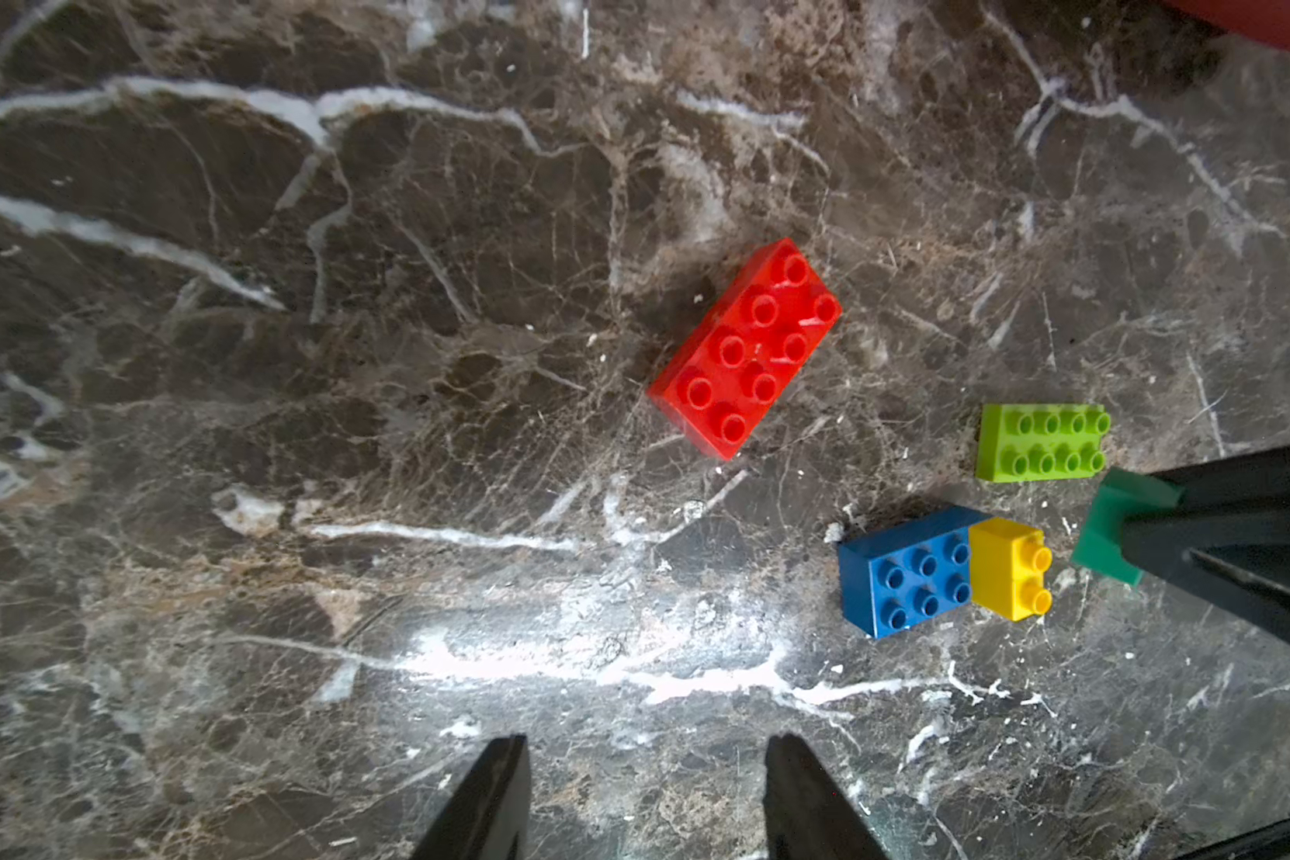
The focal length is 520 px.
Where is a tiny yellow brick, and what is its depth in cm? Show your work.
Pixel: (1010, 554)
Edges: (1010, 521), (1010, 619)
Span in the image = 619 − 521 = 98 px
Real span ≈ 3.5 cm
Depth = focal length × real span ÷ span in the image = 520 × 3.5 ÷ 98 = 18.6 cm
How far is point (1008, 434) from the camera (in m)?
0.22
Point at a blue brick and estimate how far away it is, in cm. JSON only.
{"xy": [907, 567], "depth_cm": 20.5}
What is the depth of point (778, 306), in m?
0.16
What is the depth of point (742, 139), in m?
0.18
